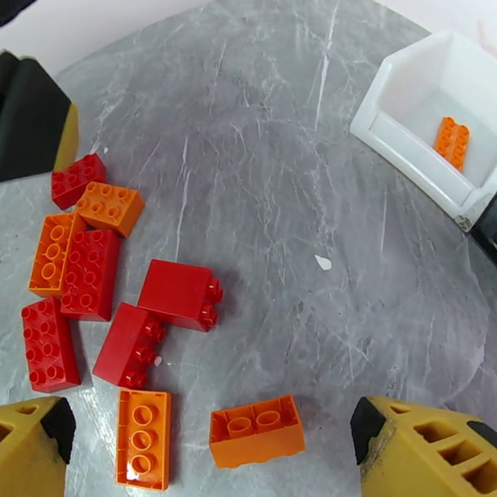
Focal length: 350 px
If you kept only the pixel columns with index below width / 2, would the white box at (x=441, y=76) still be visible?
no
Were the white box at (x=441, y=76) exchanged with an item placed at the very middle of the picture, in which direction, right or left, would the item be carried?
right
